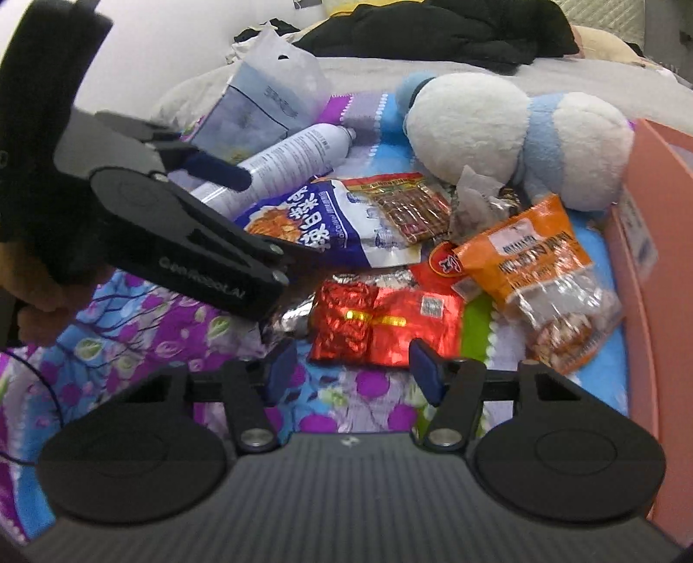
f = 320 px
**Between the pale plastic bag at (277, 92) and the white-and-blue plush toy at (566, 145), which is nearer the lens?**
The white-and-blue plush toy, it seems.

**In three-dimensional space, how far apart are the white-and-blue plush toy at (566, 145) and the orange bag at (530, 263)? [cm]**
Close to 11.9 centimetres.

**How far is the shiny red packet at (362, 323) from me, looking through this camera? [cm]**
Close to 19.8 centimetres.

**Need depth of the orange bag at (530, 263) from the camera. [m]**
Estimated at 0.187 metres.

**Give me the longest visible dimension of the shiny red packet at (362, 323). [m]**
around 0.096 metres

